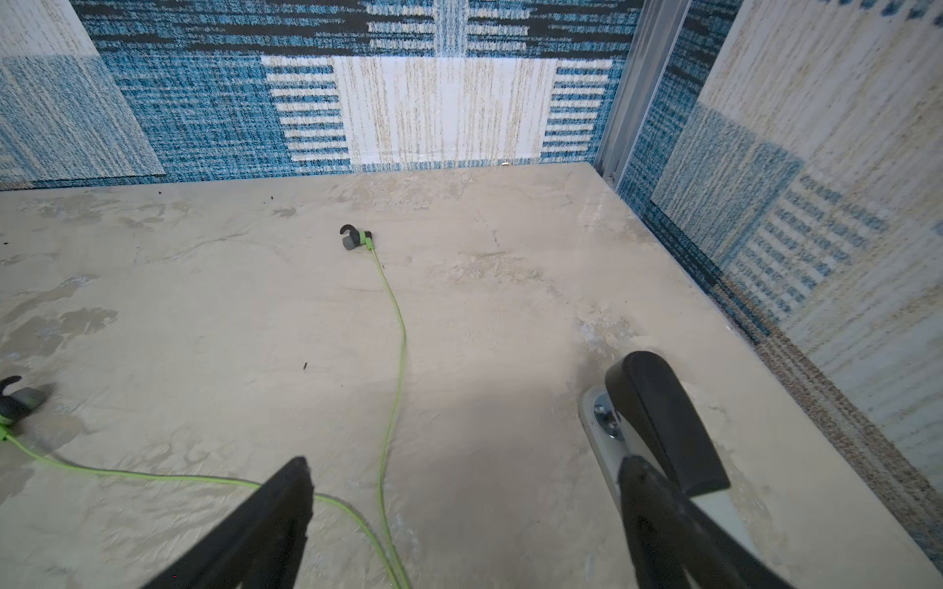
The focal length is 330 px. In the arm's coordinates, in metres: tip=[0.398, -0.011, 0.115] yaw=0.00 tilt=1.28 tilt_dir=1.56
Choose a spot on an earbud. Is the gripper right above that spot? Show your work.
Earbud: pixel (361, 238)
Where the gripper would land: (458, 559)
Error right in the image ≈ -0.098 m
Error up in the image ≈ 0.224 m
Image right, in the arm's axes = (cos(yaw), sin(yaw)) = (cos(0.00), sin(0.00)) = (1.000, 0.000)
Image up, in the arm's axes = (-sin(yaw), cos(yaw)) = (0.000, 1.000)
Move = error right × image right + error up × image up = -0.098 × (1.000, 0.000) + 0.224 × (0.000, 1.000) = (-0.098, 0.224) m
Target = tip + move = (0.398, -0.011) + (-0.098, 0.224) = (0.300, 0.213) m
Length of the move = √((-0.098)² + 0.224²) = 0.244 m
Lined up (within 0.02 m)? 0.244 ≥ 0.02, so no
